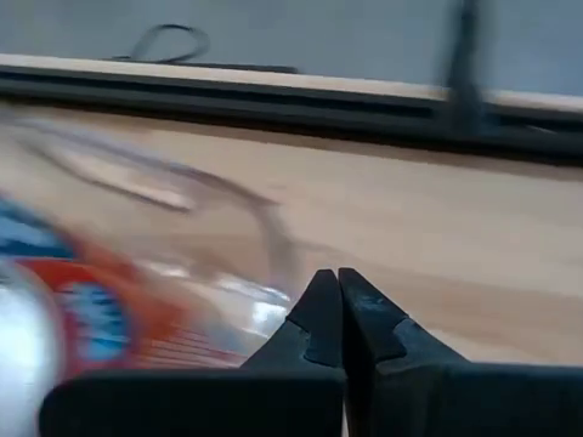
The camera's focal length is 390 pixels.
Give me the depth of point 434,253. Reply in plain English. Point 434,253 lies at roughly 196 millimeters from the camera.
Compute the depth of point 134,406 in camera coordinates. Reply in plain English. Point 134,406 appears at a camera distance of 35 millimeters.
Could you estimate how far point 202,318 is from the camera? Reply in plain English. From the viewpoint of this photo, point 202,318 is 207 millimeters away.
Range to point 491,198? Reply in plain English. Point 491,198 is at a depth of 200 millimeters.
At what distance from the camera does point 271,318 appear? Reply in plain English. The distance from the camera to point 271,318 is 200 millimeters.
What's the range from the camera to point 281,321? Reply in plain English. The picture puts point 281,321 at a depth of 198 millimeters.
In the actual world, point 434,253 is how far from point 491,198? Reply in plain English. Going straight from point 434,253 to point 491,198 covers 41 millimeters.
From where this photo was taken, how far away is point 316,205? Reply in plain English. The camera sees point 316,205 at a depth of 218 millimeters.
